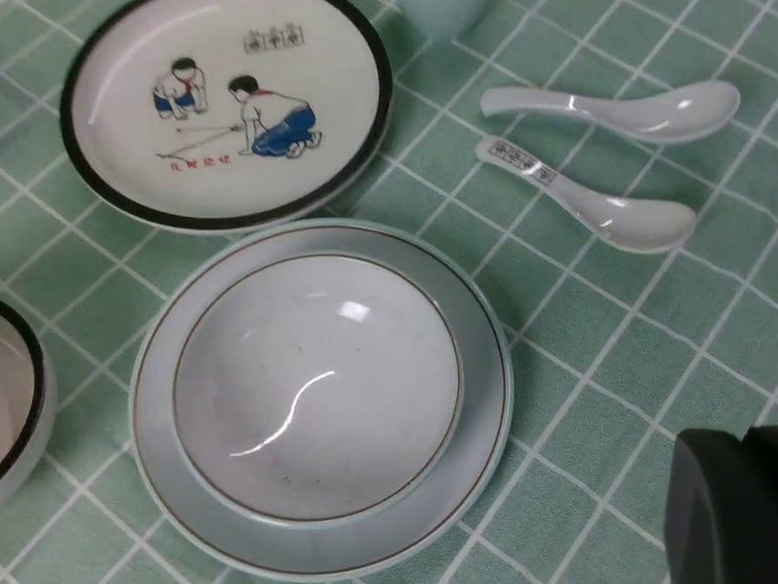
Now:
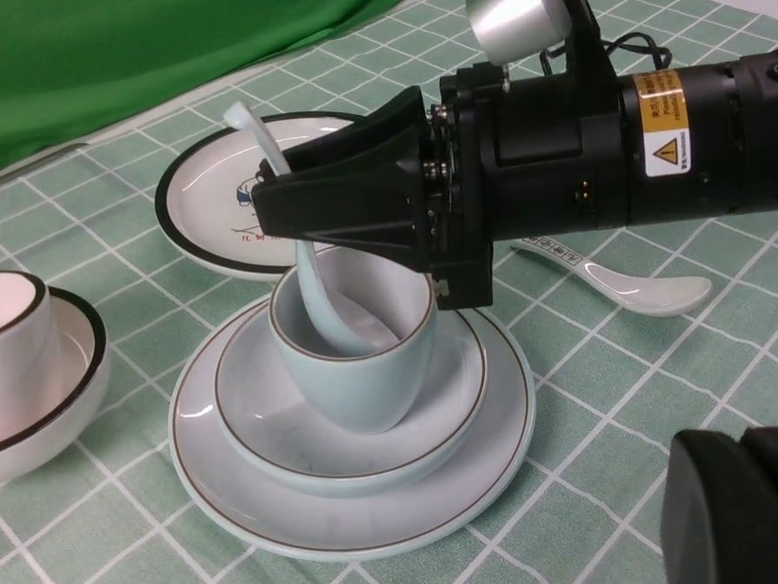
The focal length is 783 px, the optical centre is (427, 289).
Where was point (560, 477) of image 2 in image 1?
[539, 453]
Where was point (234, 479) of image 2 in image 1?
[209, 499]
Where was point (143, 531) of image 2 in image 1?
[125, 547]
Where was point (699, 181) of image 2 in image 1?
moved
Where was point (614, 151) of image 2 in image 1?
moved
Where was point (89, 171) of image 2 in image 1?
out of view
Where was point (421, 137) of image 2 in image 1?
moved
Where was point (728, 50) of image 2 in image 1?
out of view
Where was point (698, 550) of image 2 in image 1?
on the gripper
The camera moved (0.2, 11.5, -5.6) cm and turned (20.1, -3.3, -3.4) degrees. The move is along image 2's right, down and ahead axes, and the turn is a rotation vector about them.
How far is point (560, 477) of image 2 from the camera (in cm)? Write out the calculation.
In image 1: (539, 453)
Lens distortion: small
With the camera's turn undone = (539, 453) rotated by (-20.1, 3.3, 3.4) degrees = (586, 790)
Parallax in y = 790 - 477 = 313 px
Pixels from centre = 790 - 289 = 501 px
Depth = (focal length * move down - pixels from centre * move ahead) / parallax = (783 * 11.5 - 501 * (-5.6)) / 313 = (9004.5 - (-2805.6)) / 313 = 11810.1 / 313 = 37.7 cm
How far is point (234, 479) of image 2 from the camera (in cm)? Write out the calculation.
In image 1: (209, 499)
Lens distortion: small
With the camera's turn undone = (209, 499) rotated by (-20.1, 3.3, 3.4) degrees = (201, 817)
Parallax in y = 817 - 479 = 338 px
Pixels from centre = 817 - 289 = 528 px
Depth = (focal length * move down - pixels from centre * move ahead) / parallax = (783 * 11.5 - 528 * (-5.6)) / 338 = (9004.5 - (-2956.8)) / 338 = 11961.3 / 338 = 35.4 cm
